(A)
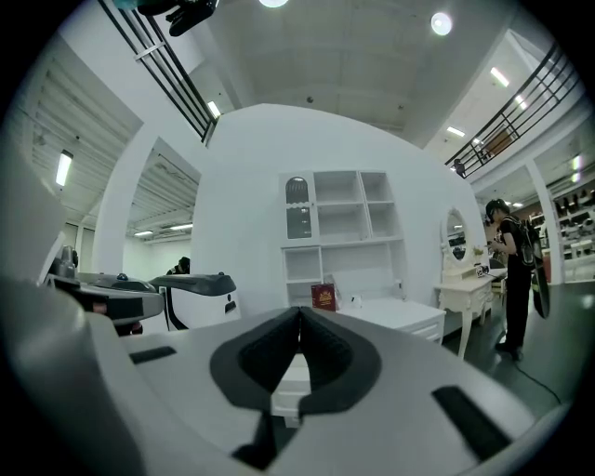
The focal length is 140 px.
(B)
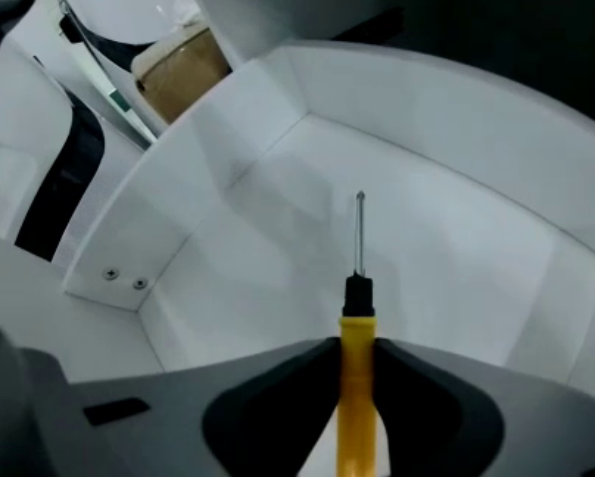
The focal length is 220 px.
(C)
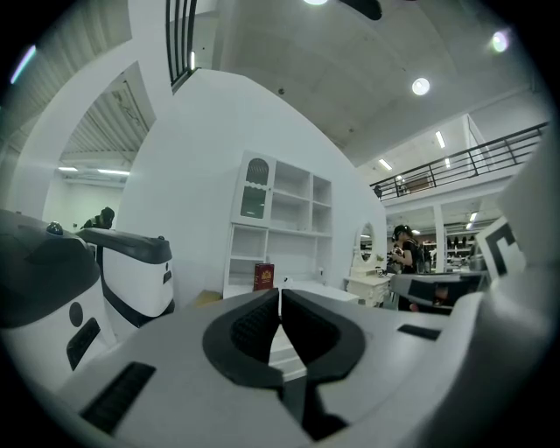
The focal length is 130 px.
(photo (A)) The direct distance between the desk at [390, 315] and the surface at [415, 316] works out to 0.16 m.
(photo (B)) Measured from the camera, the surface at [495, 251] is 0.11 m away.
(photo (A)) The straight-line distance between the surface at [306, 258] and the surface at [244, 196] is 0.95 m.
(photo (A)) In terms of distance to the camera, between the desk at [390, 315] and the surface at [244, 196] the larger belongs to the surface at [244, 196].
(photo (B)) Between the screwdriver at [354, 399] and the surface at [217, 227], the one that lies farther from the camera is the surface at [217, 227].
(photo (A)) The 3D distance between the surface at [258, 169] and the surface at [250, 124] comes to 0.96 m.
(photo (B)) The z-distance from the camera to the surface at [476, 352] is 0.10 m.
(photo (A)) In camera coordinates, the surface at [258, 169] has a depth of 1.51 m.
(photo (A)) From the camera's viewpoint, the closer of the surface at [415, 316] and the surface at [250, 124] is the surface at [415, 316].
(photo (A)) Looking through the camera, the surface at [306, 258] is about 1.27 m away.
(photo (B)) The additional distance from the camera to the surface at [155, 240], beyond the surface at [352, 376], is 0.10 m.
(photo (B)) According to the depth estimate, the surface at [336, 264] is 0.16 m from the camera.
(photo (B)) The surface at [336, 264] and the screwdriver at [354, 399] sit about 0.09 m from each other.
